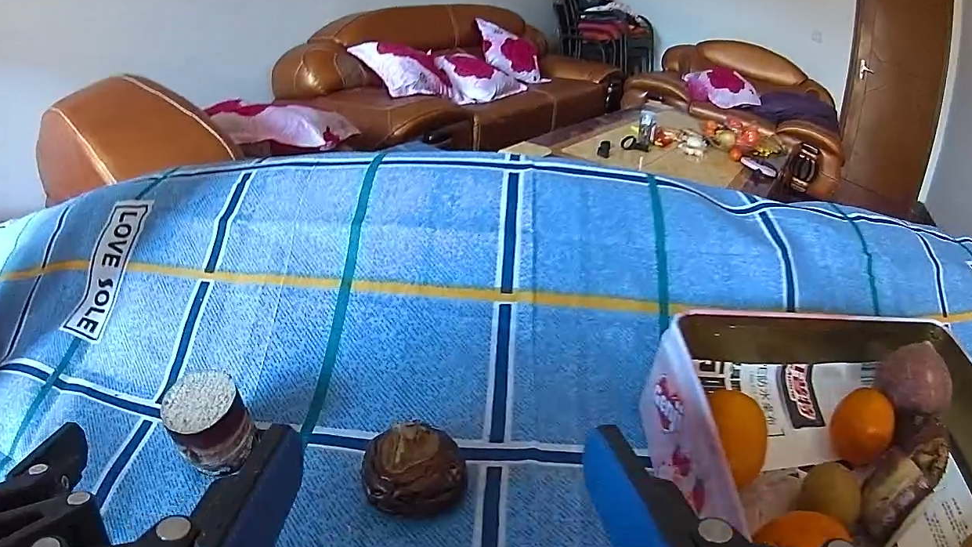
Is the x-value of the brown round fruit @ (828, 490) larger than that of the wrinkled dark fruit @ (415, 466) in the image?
Yes
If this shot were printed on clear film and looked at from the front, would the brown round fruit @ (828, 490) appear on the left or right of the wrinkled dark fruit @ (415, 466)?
Right
